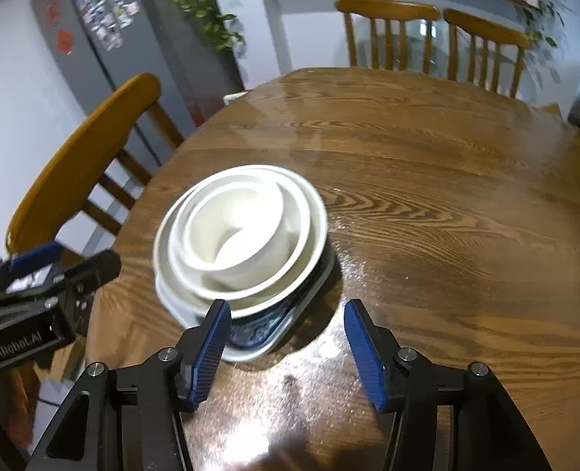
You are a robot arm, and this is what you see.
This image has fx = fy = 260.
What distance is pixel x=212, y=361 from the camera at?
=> Around 8.7 centimeters.
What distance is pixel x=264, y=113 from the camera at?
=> Around 41.8 centimeters.
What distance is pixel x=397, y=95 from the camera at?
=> Around 39.6 centimeters.
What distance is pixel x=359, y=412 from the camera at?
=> Around 16.2 centimeters.
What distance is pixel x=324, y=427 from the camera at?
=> Around 16.0 centimeters.
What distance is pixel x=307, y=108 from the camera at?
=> Around 40.3 centimeters.
